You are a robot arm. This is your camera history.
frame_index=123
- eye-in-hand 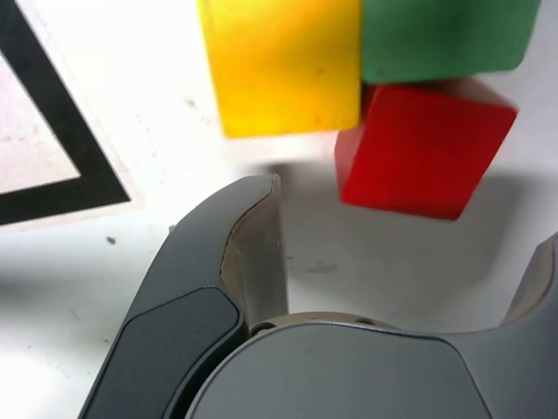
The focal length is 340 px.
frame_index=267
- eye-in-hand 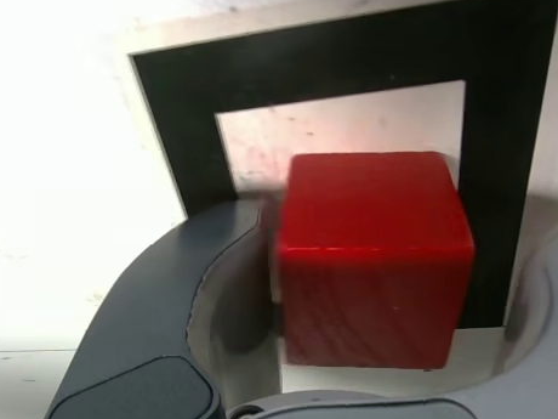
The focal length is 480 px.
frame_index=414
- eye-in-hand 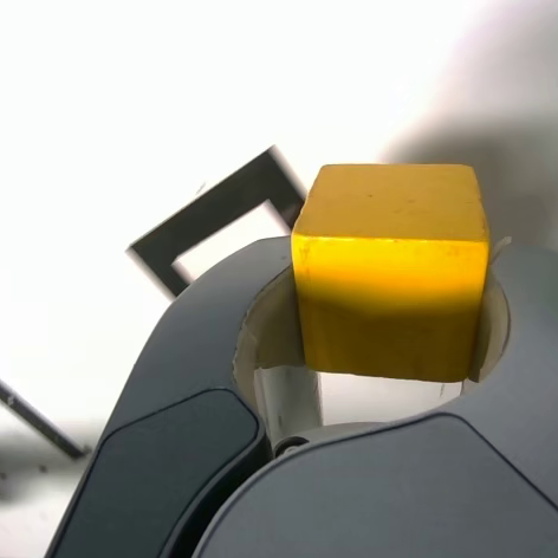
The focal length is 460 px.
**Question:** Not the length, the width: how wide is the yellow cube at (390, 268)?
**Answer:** approximately 1.5 in

